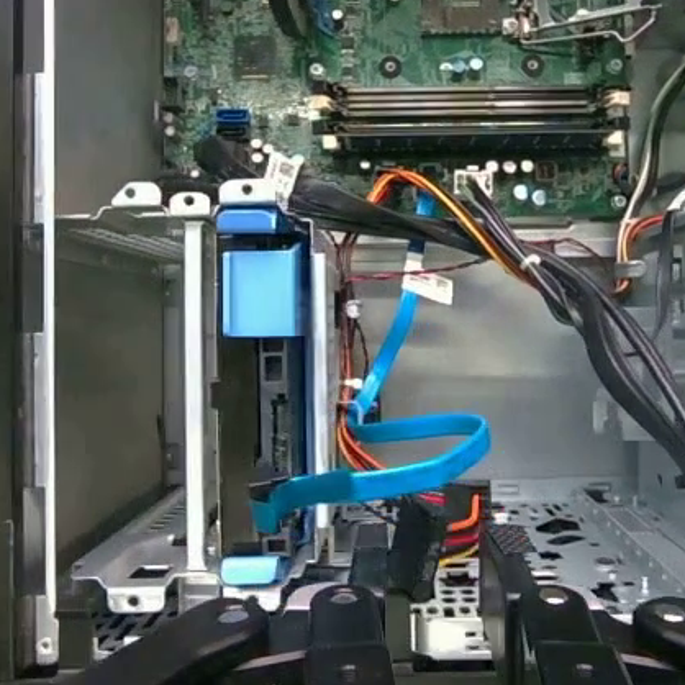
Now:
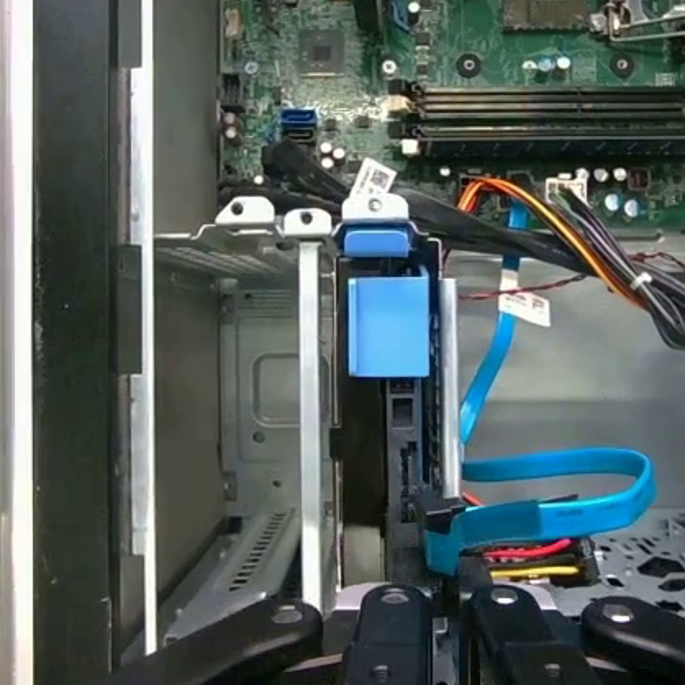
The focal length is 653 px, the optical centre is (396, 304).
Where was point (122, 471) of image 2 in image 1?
[25, 415]
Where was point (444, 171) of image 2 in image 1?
[364, 164]
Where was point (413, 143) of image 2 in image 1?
[332, 138]
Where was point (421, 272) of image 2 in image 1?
[292, 247]
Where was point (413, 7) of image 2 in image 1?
[336, 14]
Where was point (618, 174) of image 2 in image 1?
[525, 166]
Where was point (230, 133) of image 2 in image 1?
[169, 131]
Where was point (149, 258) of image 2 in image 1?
[51, 234]
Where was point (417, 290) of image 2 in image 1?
[283, 262]
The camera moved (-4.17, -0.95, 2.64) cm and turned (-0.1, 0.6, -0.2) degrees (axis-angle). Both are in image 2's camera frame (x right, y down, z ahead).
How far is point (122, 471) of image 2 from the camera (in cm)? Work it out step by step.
Same point in image 1: (25, 415)
Lens distortion: small
Corrected for the turn = (25, 415) rotated by (0.1, -0.6, 0.2) degrees = (16, 413)
Disparity in x = 16 − 122 = -106 px
Pixels from centre = 16 − 396 = -380 px
Depth = (focal length × move right − pixels from centre × move ahead) ÷ disparity = (653 × (-4.17) − (-380) × 2.64) ÷ (-106) = (-2723.01 − (-1003.2)) ÷ (-106) = -1719.81 ÷ (-106) = 16.2 cm
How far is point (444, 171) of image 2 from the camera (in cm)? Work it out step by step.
Same point in image 1: (364, 164)
Lens distortion: small
Corrected for the turn = (364, 164) rotated by (0.1, -0.6, 0.2) degrees = (358, 163)
Disparity in x = 358 − 444 = -86 px
Pixels from centre = 358 − 396 = -38 px
Depth = (focal length × move right − pixels from centre × move ahead) ÷ disparity = (653 × (-4.17) − (-38) × 2.64) ÷ (-86) = (-2723.01 − (-100.32)) ÷ (-86) = -2622.69 ÷ (-86) = 30.5 cm
